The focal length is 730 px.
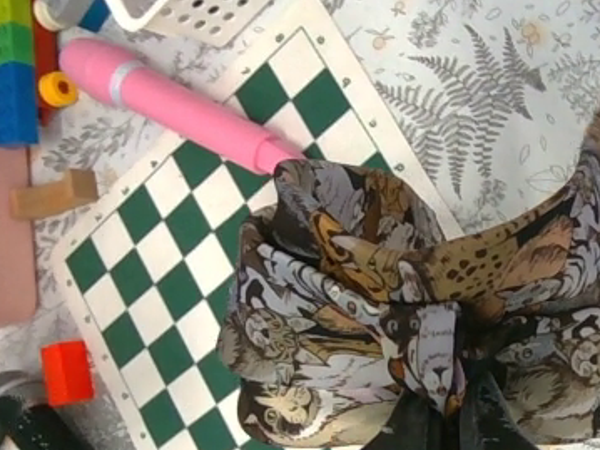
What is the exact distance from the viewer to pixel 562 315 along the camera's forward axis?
5.14 inches

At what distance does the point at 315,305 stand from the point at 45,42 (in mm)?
598

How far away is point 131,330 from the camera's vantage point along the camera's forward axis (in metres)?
0.63

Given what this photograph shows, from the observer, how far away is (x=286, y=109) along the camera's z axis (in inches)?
21.42

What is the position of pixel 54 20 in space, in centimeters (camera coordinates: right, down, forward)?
(-19.5, -16.5, 66.7)

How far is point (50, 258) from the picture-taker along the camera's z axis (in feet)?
2.25

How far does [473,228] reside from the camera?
0.46 m

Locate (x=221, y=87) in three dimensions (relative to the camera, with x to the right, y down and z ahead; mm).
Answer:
(-55, -102, 581)

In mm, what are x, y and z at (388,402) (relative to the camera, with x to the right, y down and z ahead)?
(18, 37, 147)

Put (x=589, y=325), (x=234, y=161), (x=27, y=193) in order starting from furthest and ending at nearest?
(x=27, y=193), (x=234, y=161), (x=589, y=325)

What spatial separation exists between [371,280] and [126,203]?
0.52 metres

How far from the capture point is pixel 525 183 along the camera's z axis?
17.25 inches

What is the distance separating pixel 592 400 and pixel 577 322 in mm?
19

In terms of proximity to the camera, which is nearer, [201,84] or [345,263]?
[345,263]

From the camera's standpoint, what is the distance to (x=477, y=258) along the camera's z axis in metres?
0.13

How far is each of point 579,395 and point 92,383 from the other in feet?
1.88

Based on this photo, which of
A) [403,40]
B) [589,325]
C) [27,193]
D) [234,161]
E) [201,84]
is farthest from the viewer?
[27,193]

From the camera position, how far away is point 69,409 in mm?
668

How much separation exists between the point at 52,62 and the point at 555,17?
1.422ft

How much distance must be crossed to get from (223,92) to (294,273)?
456 millimetres

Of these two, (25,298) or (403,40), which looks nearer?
(403,40)

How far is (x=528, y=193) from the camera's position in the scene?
1.430 ft

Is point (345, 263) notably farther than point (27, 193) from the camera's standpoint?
No
